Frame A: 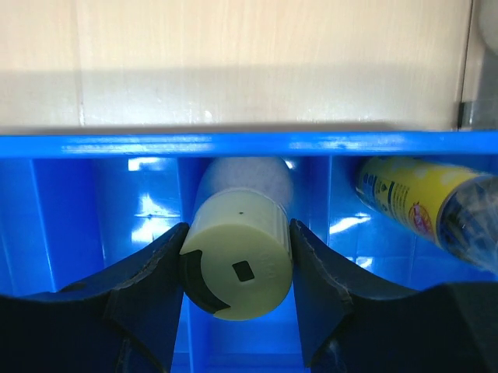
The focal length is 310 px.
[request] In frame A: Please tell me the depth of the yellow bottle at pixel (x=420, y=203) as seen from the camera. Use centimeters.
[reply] 13 centimeters
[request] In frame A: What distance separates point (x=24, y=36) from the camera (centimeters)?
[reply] 21 centimeters
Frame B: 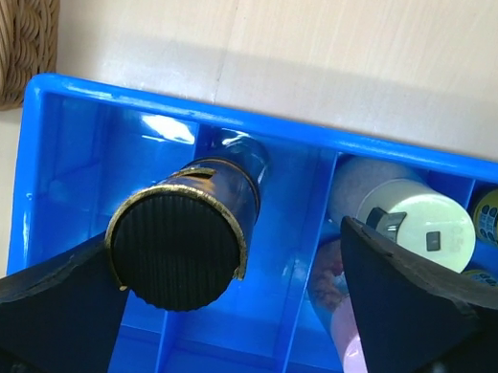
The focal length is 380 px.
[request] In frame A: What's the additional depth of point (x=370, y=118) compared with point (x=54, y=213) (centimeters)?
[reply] 3 centimeters
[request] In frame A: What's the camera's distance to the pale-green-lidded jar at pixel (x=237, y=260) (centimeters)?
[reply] 11 centimeters
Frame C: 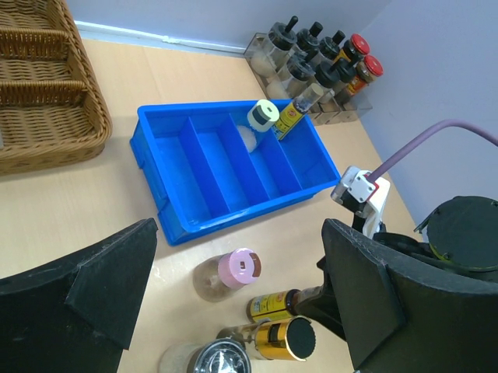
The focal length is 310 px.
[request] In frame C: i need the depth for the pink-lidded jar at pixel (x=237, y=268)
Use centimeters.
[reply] 38 centimeters
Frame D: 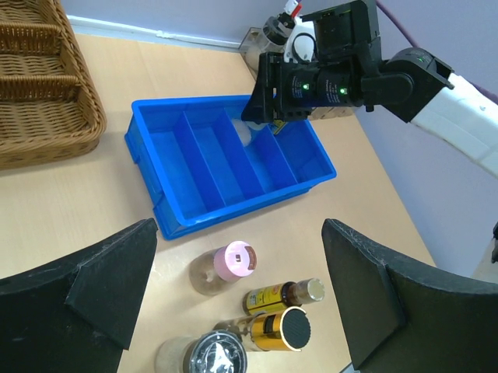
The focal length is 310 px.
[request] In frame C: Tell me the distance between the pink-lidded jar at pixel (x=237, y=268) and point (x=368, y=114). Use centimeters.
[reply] 71 centimeters
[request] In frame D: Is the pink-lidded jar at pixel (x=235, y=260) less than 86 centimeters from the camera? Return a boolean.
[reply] True
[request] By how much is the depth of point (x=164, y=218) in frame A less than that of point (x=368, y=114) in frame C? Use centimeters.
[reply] 66 centimeters
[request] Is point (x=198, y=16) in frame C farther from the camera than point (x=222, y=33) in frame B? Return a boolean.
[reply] True
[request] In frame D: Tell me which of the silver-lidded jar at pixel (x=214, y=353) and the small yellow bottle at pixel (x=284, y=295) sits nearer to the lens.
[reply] The silver-lidded jar
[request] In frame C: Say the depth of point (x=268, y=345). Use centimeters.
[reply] 33 centimeters
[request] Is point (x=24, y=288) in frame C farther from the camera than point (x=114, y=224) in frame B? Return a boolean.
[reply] False
